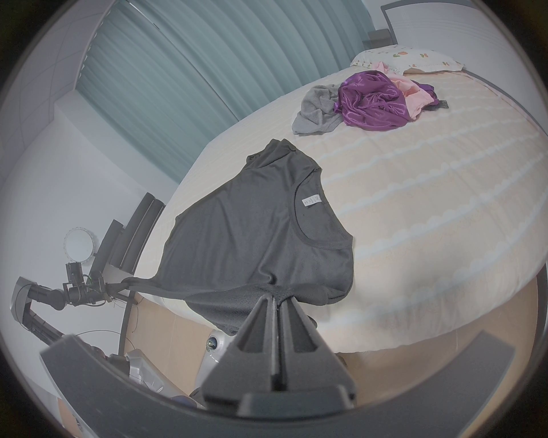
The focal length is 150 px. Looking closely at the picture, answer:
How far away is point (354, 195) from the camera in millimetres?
229

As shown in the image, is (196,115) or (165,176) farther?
(165,176)

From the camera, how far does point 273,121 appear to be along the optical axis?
0.655 metres

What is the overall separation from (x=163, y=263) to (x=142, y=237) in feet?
5.984

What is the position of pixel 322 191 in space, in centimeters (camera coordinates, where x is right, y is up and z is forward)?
(9.0, 5.2, 26.5)

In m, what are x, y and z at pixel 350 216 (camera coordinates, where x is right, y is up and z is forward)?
(0.119, 0.004, 0.215)

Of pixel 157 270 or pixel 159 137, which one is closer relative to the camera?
pixel 157 270

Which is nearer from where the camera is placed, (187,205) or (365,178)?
(365,178)

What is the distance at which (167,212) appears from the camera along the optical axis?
0.813 m

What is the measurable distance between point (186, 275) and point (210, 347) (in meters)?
0.259

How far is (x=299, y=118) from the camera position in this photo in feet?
1.355

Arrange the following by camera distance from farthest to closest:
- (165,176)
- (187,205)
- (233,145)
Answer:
(165,176)
(233,145)
(187,205)

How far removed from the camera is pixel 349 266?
17.6cm

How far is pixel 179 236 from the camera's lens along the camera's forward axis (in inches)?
18.97

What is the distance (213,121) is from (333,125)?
170.0 cm

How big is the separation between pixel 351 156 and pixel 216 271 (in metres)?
0.372

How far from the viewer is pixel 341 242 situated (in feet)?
0.654

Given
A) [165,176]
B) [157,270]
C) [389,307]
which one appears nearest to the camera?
[389,307]

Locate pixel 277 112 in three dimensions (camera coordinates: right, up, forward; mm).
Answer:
(23, 601, 726)

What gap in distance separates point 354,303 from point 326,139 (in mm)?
369

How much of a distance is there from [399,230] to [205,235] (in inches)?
16.71

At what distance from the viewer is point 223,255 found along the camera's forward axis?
0.307 meters

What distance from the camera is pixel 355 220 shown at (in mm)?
208
